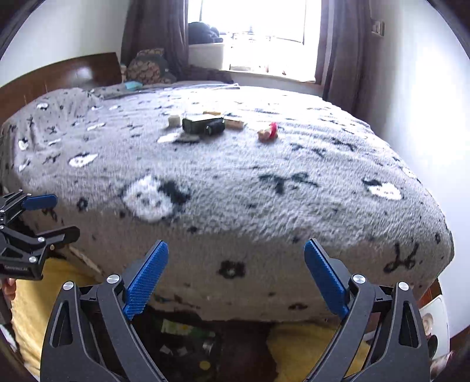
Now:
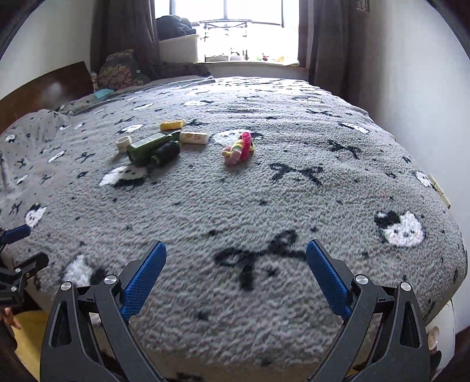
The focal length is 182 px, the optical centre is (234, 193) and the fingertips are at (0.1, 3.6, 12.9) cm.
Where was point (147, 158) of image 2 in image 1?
[199, 129]
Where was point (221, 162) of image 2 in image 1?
[256, 138]
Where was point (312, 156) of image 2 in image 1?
[319, 144]
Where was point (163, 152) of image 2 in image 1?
[214, 125]
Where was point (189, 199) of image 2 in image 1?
[237, 152]
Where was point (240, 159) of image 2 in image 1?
[269, 137]
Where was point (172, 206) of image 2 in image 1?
[226, 155]
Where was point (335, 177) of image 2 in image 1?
[334, 155]
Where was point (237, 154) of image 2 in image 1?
[268, 133]
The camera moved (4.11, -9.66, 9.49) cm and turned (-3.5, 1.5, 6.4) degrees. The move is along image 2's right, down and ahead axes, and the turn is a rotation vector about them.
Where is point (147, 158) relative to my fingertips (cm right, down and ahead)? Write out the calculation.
In image 1: (199, 129)
Lens distortion: too large to triangulate
Estimated depth ≈ 26.8 cm
Right of the camera ≈ -14.2 cm
Down from the camera ≈ -5.7 cm
Offset = (right, down, depth) - fingertips = (-14.2, -5.7, 26.8) - (0.1, 3.6, 12.9) = (-14.3, -9.3, 13.9) cm
Would the fingertips close on that exact spot? no
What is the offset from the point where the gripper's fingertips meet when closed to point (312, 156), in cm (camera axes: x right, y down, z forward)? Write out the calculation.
In image 1: (319, 144)
Lens distortion: too large to triangulate
Estimated depth ≈ 28.1 cm
Right of the camera ≈ 13.1 cm
Down from the camera ≈ -6.2 cm
Offset = (right, down, depth) - fingertips = (13.1, -6.2, 28.1) - (0.1, 3.6, 12.9) = (13.0, -9.8, 15.2) cm
Would the fingertips close on that exact spot? no
